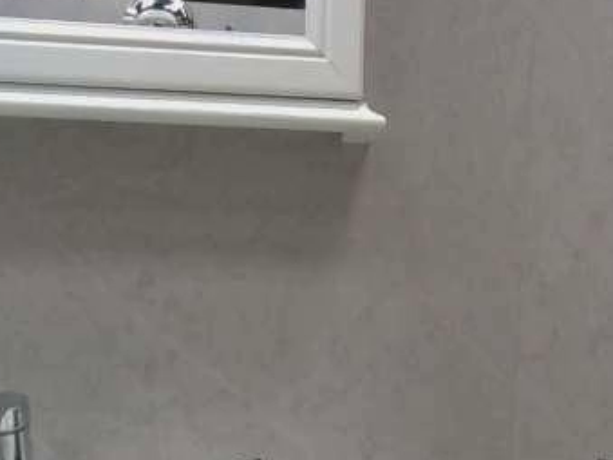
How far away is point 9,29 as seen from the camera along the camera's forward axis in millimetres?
613

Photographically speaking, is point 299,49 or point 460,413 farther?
point 460,413

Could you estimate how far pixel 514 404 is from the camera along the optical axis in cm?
74.0

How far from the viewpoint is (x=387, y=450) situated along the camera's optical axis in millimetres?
741

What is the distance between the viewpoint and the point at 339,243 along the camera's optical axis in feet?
2.406

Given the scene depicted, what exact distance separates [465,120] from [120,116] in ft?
1.101

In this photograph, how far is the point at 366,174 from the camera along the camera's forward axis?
2.401 feet

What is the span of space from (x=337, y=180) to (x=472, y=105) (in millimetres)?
160

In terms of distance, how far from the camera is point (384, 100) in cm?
73.0

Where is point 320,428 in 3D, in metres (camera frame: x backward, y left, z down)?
(-0.739, -0.015, 0.211)

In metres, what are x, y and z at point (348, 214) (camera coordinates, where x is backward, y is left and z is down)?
(-0.733, -0.044, -0.015)

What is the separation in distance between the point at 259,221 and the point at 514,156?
0.273 meters

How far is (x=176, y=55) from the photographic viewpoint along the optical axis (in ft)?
2.011

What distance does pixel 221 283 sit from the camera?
0.734 m

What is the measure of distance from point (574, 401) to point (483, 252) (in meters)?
0.198

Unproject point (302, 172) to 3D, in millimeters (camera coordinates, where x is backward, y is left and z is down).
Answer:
(-731, 2, -56)

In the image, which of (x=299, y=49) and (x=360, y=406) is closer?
(x=299, y=49)

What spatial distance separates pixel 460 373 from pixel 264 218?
26.4 centimetres

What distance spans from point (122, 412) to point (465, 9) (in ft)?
1.770

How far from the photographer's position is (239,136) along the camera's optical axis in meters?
0.730
